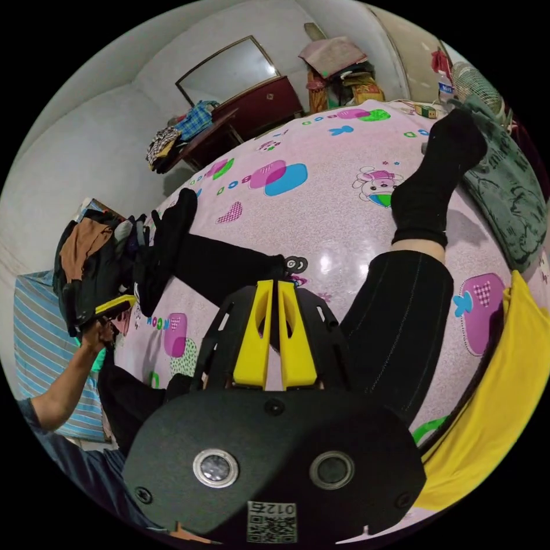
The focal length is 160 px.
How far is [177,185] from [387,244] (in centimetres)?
287.6

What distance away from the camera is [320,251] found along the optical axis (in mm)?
269

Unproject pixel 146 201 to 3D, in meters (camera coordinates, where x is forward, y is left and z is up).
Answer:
(1.715, 1.756, 1.018)

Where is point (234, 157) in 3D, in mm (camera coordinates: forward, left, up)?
(621, 180, 531)

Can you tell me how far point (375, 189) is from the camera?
0.261 meters

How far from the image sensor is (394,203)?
208 mm

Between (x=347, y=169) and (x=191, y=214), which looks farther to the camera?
(x=191, y=214)

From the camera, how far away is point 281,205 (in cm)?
35.5

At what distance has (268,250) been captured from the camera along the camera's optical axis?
322 mm

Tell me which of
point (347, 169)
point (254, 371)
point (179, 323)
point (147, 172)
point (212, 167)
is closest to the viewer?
point (254, 371)

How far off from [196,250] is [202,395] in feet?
1.511

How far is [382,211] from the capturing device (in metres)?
0.241

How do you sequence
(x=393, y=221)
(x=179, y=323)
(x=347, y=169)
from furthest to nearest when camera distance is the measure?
1. (x=179, y=323)
2. (x=347, y=169)
3. (x=393, y=221)

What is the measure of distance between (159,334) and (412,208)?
652mm

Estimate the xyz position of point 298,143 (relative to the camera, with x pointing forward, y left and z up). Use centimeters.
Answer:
(44.4, -7.8, 43.6)

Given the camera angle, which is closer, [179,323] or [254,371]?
[254,371]

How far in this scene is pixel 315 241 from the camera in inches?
11.03

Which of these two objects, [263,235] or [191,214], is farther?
[191,214]

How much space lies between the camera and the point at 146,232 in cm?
80.2

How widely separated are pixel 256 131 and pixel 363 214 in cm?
292.2

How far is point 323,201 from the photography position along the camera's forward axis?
0.306m

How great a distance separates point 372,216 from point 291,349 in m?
0.276

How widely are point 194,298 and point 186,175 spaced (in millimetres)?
2808
